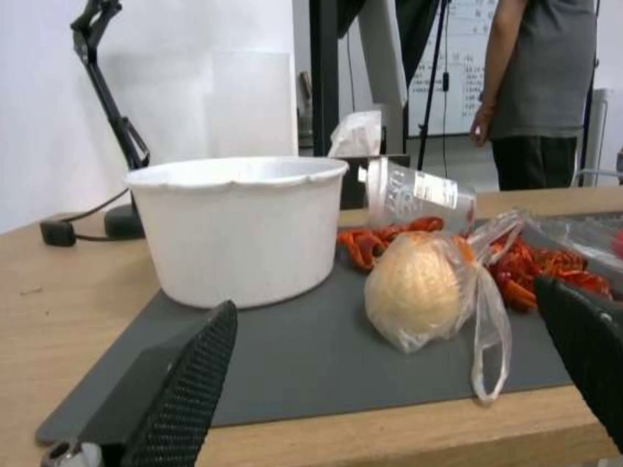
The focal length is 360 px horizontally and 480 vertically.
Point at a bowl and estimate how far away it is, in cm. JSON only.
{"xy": [235, 228], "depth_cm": 32.5}
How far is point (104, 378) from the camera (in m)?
0.264
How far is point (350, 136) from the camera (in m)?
0.754
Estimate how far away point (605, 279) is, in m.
0.341
